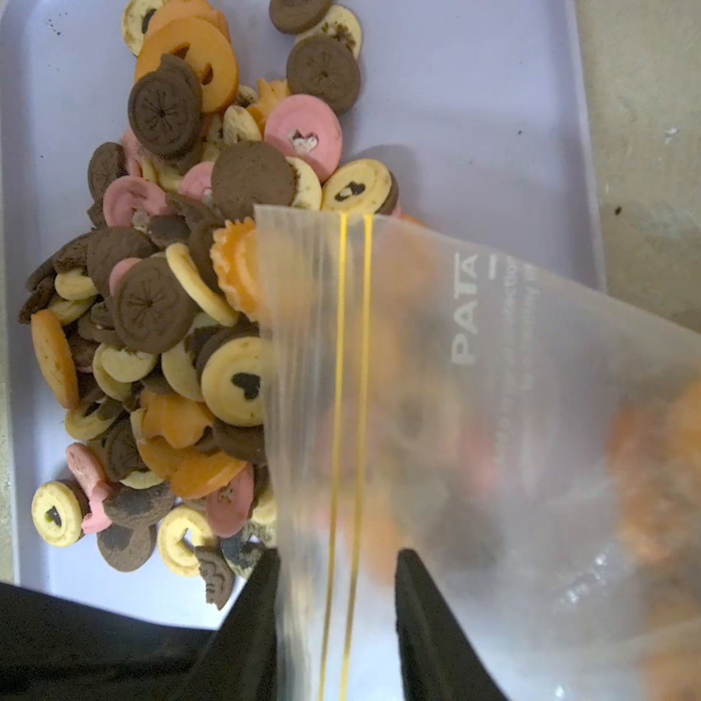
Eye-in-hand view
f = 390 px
How far is the tray at <471, 108> from me, looking through this camera?
0.158m
Relative to my gripper, is the tray at <471, 108> on the left or the right?
Right
need the TCP aimed at the tray at <471, 108>, camera frame up or down?
Up
